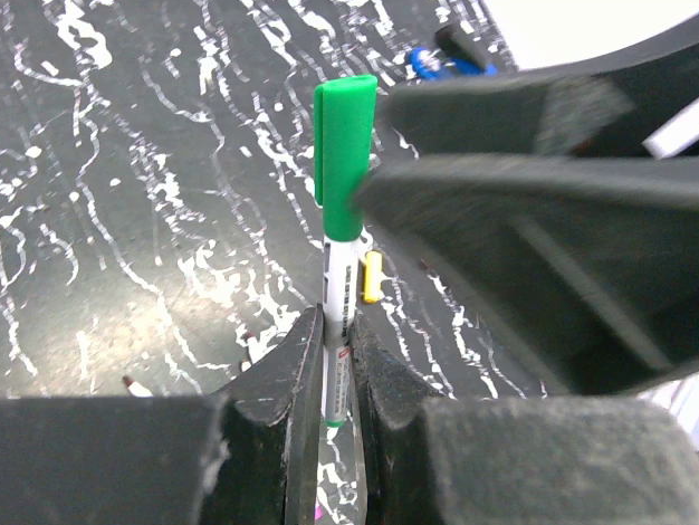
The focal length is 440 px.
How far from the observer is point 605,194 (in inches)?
3.54

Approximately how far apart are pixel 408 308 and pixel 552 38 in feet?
1.604

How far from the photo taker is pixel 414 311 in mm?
395

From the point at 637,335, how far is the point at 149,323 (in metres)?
0.264

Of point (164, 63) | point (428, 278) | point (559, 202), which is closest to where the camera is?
point (559, 202)

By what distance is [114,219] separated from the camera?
0.285m

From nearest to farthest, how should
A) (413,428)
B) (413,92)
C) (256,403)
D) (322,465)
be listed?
1. (413,428)
2. (256,403)
3. (413,92)
4. (322,465)

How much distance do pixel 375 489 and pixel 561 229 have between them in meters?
0.069

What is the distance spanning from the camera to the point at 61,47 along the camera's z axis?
29.9 centimetres

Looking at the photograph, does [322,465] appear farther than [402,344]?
No

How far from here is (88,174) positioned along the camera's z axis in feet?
0.934

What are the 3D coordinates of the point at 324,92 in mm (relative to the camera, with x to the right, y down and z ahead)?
(-5, -37, 95)

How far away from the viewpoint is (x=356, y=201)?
0.345ft

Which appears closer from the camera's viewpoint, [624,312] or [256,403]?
[256,403]

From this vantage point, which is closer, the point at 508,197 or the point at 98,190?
the point at 508,197

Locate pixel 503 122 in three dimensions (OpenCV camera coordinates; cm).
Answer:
(5.0, -4.5, 14.3)

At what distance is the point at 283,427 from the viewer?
59 mm

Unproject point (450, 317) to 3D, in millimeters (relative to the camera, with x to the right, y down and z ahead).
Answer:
(95, 52, 415)

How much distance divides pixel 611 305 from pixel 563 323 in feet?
0.048

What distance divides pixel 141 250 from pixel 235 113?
0.141 m

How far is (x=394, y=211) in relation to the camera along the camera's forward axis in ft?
0.335

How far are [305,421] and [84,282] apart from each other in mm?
235

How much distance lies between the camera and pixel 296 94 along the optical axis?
1.301 ft
